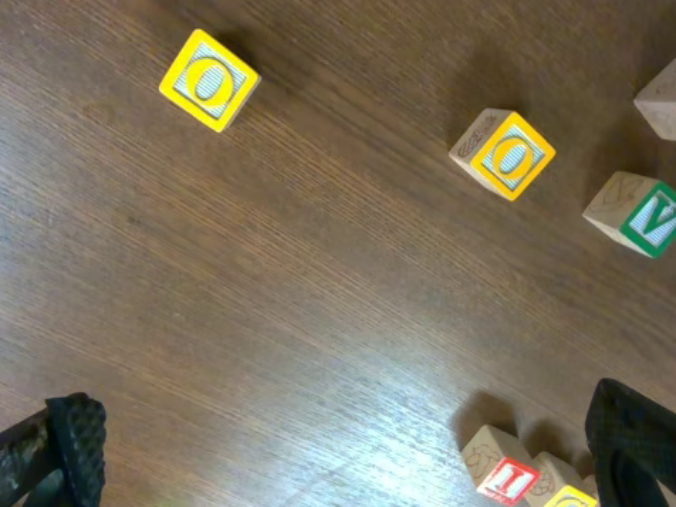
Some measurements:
Estimate the distance between the camera and the point at (394, 409). Use a full sentence. -> The z-distance from the camera to the point at (394, 409) is 29.1 centimeters.
I need to know: is the point at (587, 225) over 60 centimeters from the camera? (Y/N) -> N.
Tell which is farther away: the point at (188, 162) or the point at (507, 354). Use a full sentence. -> Between the point at (188, 162) and the point at (507, 354), the object deeper in the scene is the point at (507, 354).
